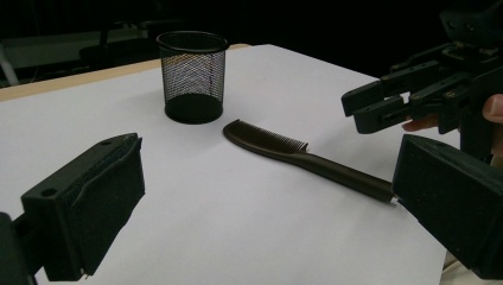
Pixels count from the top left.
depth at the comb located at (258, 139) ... 320 mm
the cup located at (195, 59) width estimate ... 75 mm
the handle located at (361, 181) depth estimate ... 263 mm
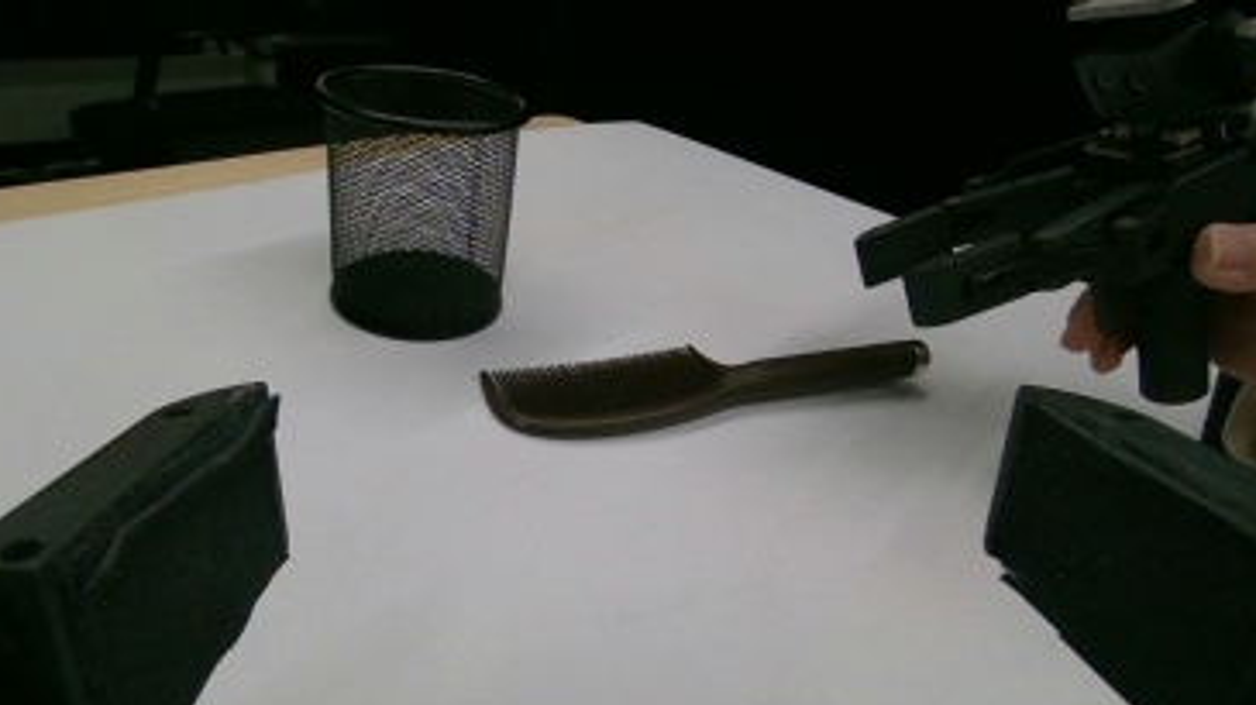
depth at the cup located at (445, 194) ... 304 mm
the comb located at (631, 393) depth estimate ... 321 mm
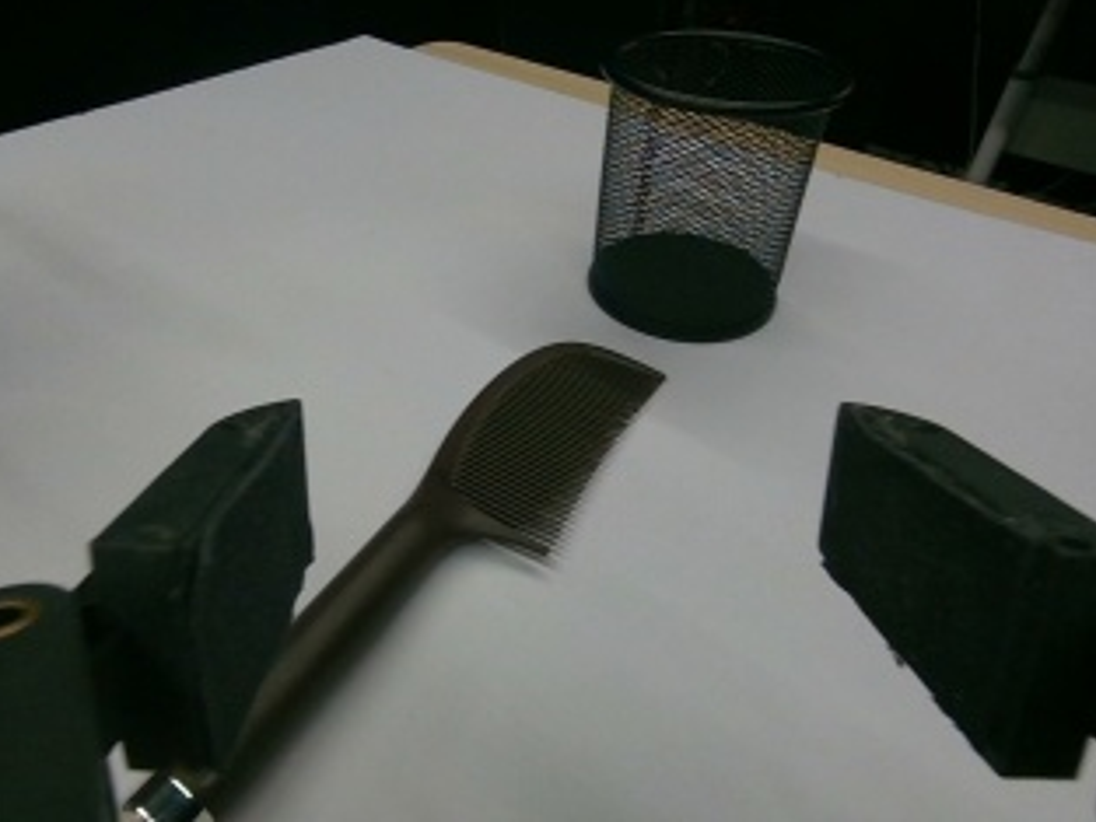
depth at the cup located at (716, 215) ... 278 mm
